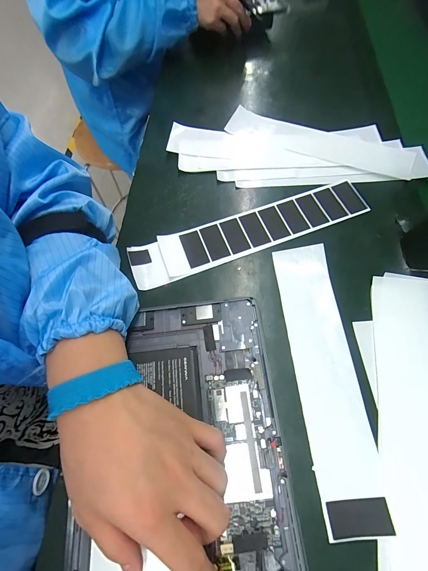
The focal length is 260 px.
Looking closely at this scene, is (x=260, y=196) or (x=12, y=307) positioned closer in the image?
(x=12, y=307)

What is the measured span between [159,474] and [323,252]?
0.261 metres

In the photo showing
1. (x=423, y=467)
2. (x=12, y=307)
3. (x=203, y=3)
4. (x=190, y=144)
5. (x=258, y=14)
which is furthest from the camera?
(x=258, y=14)

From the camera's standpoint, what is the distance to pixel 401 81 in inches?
34.60

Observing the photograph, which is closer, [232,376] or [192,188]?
[232,376]

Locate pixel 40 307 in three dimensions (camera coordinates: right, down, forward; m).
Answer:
(-0.123, 0.015, 0.187)

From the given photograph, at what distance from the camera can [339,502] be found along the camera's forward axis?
0.726 feet

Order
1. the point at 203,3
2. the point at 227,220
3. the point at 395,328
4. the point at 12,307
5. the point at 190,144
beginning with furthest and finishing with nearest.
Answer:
the point at 203,3
the point at 190,144
the point at 227,220
the point at 395,328
the point at 12,307

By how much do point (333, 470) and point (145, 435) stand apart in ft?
0.568

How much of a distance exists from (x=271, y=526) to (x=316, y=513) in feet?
0.152

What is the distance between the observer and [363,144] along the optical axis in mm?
376

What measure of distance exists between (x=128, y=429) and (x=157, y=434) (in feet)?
0.064

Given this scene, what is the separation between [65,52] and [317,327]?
1.984ft

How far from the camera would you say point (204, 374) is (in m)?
0.242

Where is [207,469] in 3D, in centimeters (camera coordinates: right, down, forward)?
(-0.5, 12.8, 18.4)

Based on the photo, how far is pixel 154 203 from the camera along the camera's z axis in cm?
35.9

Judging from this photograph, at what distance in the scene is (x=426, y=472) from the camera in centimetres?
22.7

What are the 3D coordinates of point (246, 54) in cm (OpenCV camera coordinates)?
(6.1, -43.5, 49.5)

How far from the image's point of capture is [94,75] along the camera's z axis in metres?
0.475

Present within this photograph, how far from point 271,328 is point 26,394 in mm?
250

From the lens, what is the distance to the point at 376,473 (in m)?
0.228

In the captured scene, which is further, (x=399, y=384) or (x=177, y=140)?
(x=177, y=140)

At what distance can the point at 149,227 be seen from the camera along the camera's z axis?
1.111ft
